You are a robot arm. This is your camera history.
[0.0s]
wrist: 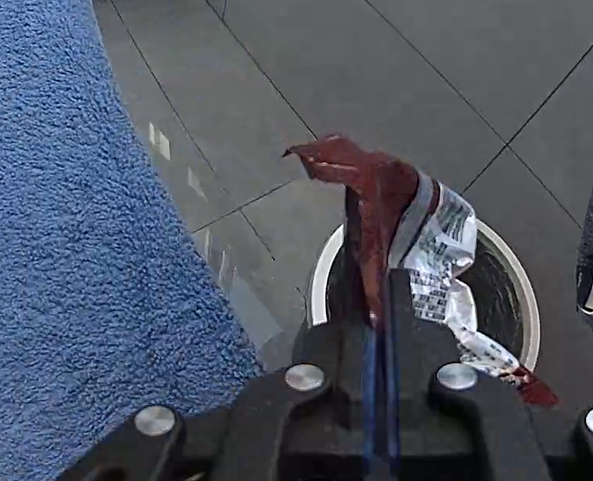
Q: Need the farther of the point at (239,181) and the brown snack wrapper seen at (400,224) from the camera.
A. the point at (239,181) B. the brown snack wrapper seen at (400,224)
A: A
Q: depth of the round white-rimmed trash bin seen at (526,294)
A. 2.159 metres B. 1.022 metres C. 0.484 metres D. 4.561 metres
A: C
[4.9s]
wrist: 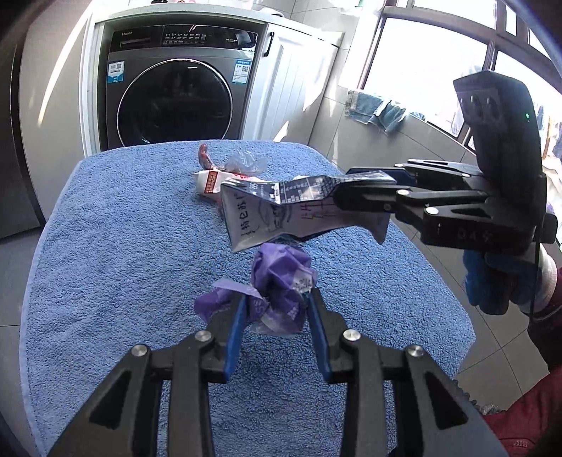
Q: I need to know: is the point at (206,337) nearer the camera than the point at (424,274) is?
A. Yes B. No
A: A
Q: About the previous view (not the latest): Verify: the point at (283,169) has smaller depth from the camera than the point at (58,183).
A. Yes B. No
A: B
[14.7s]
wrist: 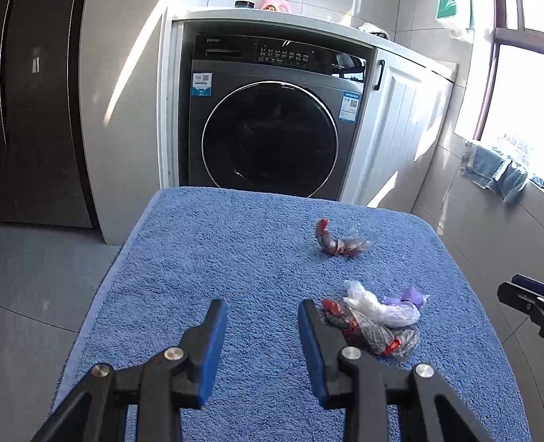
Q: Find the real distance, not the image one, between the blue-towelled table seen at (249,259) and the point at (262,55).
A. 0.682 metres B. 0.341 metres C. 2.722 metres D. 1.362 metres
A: A
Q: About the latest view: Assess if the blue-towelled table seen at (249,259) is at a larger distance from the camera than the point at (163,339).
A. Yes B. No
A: A
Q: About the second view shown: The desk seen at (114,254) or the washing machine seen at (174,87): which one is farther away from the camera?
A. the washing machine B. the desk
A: A
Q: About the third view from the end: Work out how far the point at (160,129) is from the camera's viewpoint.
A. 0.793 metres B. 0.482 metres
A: A
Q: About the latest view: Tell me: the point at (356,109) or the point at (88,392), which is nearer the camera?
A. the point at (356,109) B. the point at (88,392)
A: B
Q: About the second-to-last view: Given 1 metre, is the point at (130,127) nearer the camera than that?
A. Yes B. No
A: A
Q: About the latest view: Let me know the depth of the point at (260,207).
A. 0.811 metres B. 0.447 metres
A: B
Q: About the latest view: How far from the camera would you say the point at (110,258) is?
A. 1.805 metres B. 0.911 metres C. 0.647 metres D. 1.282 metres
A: B
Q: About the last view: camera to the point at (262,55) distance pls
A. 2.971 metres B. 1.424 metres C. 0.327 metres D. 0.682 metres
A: D
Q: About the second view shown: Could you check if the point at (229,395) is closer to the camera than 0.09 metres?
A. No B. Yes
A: A
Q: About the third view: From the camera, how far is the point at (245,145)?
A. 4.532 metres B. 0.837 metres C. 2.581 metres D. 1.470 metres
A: B
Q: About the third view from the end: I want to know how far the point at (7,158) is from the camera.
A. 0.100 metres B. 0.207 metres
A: B
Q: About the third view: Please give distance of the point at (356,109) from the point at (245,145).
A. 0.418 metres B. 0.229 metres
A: A
